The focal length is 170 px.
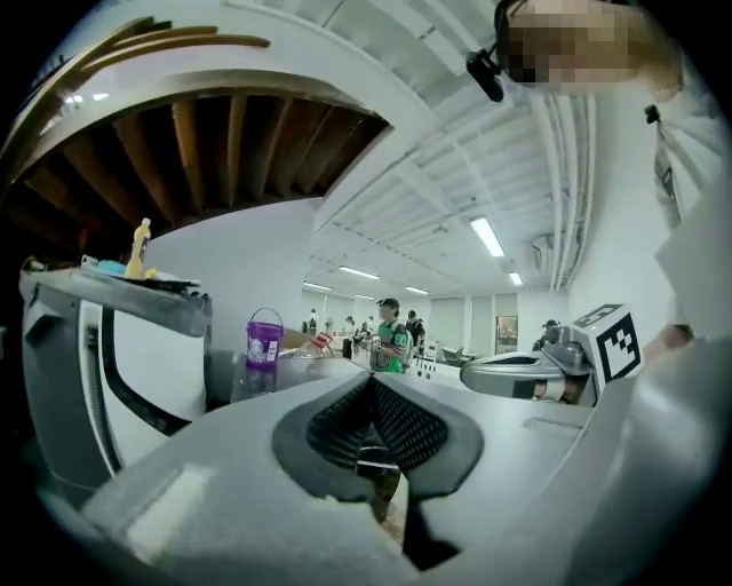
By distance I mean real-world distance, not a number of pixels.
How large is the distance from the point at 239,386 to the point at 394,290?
543.0 centimetres

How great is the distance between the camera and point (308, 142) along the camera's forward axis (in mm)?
969

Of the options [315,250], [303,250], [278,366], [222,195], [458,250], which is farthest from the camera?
[315,250]

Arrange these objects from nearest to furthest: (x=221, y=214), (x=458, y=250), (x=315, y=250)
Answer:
(x=221, y=214) < (x=458, y=250) < (x=315, y=250)

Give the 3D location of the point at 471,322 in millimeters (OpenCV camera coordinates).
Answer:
(3392, 1068, 5073)

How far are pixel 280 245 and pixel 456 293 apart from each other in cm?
523.6

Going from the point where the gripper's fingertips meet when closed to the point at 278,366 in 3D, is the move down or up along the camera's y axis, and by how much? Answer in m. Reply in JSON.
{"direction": "down", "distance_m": 0.282}

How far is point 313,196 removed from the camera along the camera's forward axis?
72.41 inches

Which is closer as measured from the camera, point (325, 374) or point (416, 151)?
point (325, 374)

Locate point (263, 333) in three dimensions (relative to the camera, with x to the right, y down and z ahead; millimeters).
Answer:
(-415, 177, 620)

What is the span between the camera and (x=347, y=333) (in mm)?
4986

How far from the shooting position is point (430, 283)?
5.217 m

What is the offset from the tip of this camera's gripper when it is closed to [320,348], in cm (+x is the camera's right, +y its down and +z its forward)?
(-31.3, 33.5, 96.8)

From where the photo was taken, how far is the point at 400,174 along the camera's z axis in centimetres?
135.5

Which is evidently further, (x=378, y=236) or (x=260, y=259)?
(x=378, y=236)

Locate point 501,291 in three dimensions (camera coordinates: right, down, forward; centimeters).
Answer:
(417.6, 5.9, 459.8)

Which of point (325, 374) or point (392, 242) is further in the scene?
point (392, 242)

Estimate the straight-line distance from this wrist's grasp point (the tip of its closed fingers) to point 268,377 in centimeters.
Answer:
60.3

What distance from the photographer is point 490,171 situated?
1.318 metres

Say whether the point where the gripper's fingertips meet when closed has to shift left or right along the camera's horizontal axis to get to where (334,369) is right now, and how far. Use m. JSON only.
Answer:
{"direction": "left", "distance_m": 0.164}

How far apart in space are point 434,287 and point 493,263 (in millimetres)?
2370

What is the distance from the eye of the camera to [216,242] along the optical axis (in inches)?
49.43

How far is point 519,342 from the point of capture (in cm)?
404.2

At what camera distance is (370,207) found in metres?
2.270

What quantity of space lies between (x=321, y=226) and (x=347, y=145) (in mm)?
1284

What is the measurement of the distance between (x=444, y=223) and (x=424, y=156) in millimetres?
949

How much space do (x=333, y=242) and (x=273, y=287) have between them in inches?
78.74
